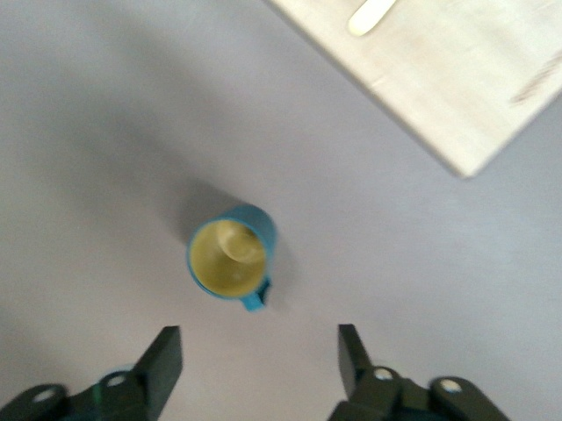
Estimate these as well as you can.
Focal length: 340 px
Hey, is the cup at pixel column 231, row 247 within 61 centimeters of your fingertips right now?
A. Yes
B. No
A
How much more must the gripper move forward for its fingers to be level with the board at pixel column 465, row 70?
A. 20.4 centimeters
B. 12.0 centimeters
A
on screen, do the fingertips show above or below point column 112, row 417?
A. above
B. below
A
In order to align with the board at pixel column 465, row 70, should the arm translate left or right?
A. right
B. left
A
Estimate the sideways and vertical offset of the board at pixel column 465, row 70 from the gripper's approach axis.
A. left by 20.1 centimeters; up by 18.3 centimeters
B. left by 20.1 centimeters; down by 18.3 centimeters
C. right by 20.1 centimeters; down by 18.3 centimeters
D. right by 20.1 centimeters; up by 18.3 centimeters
D
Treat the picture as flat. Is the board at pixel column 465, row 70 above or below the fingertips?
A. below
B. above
B
